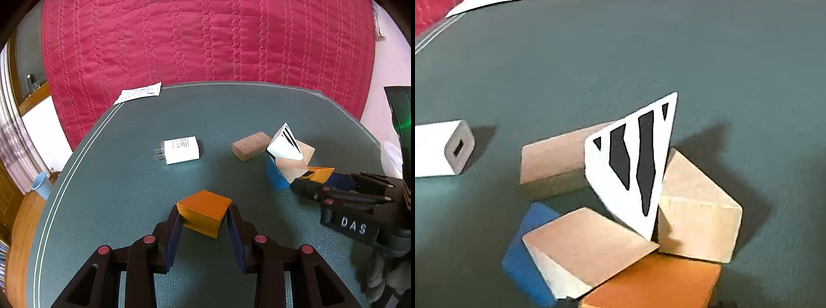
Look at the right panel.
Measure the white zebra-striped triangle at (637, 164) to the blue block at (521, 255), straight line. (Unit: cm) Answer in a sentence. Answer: The estimated distance from the blue block at (521, 255) to the white zebra-striped triangle at (637, 164) is 5 cm.
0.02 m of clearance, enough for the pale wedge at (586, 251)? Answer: no
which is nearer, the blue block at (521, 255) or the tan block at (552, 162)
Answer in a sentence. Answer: Comparing how far the blue block at (521, 255) and the tan block at (552, 162) are from the camera, the nearer is the blue block.
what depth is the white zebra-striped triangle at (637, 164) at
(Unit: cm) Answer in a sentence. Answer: The white zebra-striped triangle at (637, 164) appears at a camera distance of 14 cm.
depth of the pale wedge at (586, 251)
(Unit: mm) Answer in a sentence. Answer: Along the camera's viewing axis, the pale wedge at (586, 251) is 122 mm out.
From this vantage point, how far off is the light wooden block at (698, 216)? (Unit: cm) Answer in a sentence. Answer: The light wooden block at (698, 216) appears at a camera distance of 13 cm.
